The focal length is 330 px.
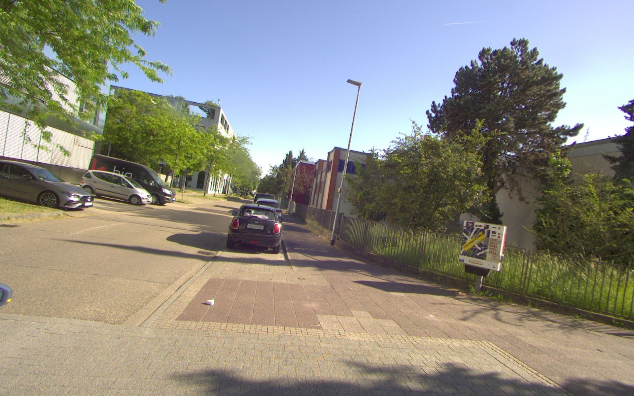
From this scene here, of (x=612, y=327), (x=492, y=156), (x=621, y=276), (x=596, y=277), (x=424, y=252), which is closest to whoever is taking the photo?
(x=612, y=327)

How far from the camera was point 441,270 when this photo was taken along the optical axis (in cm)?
930

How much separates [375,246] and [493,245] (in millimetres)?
4446

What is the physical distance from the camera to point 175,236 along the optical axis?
1098cm

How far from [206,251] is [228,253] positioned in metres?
0.64

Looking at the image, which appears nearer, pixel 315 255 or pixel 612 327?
pixel 612 327

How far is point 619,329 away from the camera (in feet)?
20.9

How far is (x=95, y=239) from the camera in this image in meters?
8.33

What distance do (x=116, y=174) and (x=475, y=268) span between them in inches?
804

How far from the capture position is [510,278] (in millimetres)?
7979

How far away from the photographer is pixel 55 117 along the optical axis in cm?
1268

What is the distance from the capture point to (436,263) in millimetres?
9459

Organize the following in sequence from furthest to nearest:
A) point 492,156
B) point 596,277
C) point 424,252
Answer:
point 492,156 > point 424,252 > point 596,277

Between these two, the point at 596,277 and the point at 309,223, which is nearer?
the point at 596,277

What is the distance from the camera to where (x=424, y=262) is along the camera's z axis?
9.44m

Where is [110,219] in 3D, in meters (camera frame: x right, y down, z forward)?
(-7.87, 0.46, 12.32)

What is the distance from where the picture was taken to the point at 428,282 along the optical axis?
857 cm

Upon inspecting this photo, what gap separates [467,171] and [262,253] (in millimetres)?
8698

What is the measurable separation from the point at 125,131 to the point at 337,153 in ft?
74.5

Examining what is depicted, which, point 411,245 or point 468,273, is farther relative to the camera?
point 411,245

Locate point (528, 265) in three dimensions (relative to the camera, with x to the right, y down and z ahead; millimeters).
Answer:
(4901, 1306, 7587)

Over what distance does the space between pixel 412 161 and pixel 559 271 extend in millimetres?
6582

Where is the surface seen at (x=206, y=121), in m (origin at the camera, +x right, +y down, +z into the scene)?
(-24.73, -18.15, 72.03)
